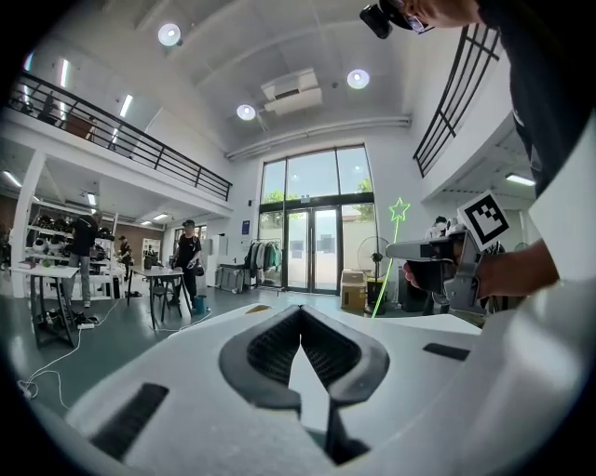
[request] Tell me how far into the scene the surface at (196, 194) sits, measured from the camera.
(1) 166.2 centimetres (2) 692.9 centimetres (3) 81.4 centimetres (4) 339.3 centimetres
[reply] 4
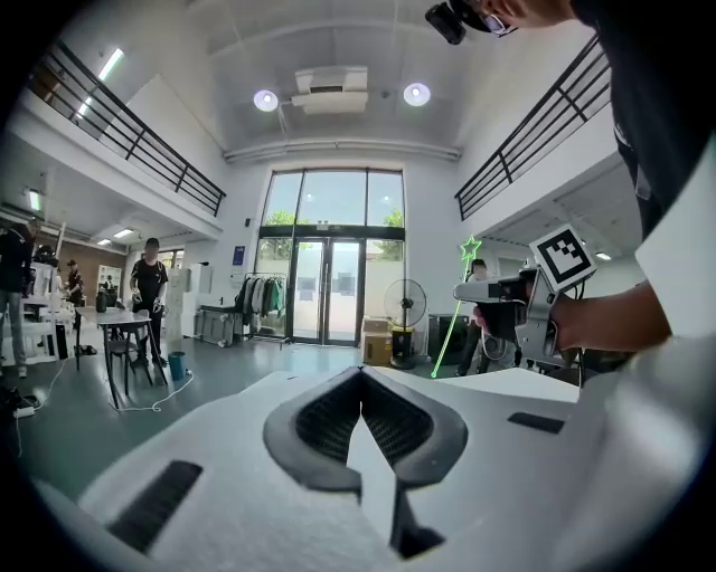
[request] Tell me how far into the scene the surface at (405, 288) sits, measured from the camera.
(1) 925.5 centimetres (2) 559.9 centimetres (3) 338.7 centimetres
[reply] 3
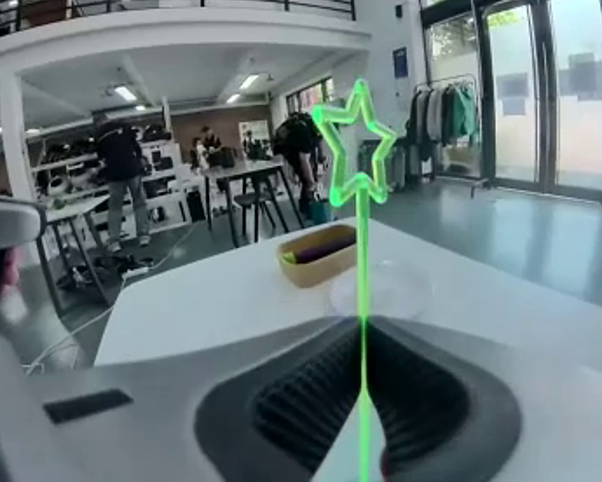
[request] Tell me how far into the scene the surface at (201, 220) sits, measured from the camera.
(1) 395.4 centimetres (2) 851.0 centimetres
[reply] 1
